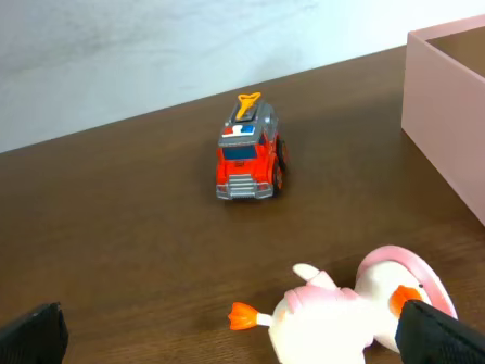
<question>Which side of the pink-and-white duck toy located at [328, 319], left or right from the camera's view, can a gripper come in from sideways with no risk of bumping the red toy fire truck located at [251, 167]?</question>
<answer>Right</answer>
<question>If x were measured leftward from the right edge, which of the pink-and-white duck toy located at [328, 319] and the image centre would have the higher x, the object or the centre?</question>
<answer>The centre</answer>
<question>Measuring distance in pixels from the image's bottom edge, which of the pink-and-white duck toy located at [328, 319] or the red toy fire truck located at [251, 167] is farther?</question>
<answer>The red toy fire truck</answer>
